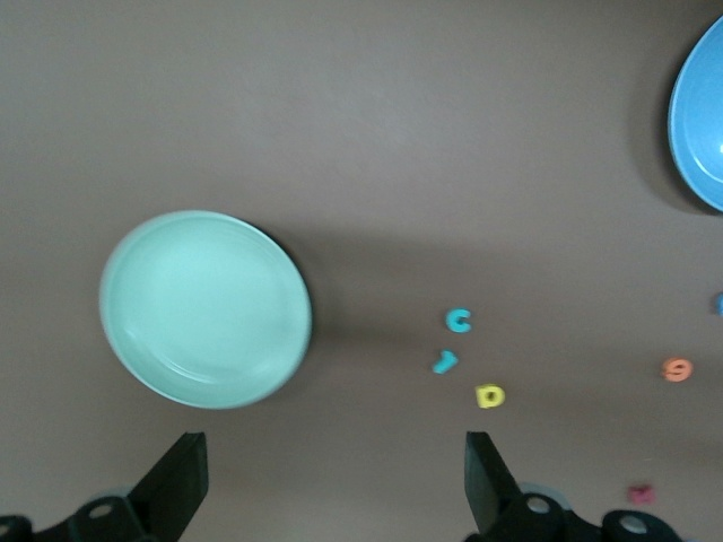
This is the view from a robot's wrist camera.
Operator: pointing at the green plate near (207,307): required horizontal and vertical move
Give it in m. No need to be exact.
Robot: Left by 0.15 m / up by 0.01 m.
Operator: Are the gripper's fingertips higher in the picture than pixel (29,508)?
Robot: Yes.
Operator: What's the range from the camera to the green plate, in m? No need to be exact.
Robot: Approx. 0.44 m.
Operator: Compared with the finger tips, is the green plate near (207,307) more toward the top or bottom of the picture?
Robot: Top.
